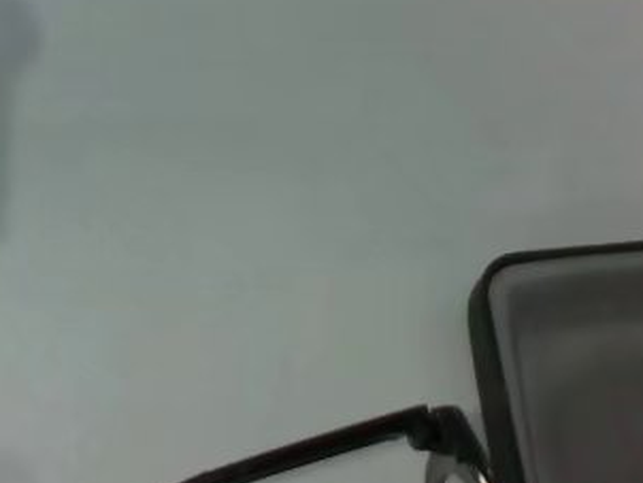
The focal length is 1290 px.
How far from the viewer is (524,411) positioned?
0.778ft

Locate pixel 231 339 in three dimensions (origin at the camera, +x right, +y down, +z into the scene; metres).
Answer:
(-0.018, 0.019, 0.253)

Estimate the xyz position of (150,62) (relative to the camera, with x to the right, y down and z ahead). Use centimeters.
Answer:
(-3.6, -3.8, 26.8)

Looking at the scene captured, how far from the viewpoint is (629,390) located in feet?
0.791

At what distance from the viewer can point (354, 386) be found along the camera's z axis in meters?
0.253

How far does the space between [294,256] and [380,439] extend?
0.131 ft

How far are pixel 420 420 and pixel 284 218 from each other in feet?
0.159

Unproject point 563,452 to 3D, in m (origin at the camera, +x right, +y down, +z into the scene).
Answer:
(0.043, 0.038, 0.235)

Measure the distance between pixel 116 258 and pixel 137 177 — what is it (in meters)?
0.018

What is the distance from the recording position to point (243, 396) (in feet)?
0.819

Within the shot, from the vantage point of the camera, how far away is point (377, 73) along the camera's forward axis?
275mm

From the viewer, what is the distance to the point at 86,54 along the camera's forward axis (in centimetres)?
26.6

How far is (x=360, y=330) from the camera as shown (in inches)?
10.12

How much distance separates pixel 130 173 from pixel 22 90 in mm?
29

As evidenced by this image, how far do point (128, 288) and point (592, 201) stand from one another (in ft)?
0.319

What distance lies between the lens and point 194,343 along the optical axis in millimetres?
251

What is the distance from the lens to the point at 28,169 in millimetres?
257

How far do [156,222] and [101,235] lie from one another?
1.1 centimetres
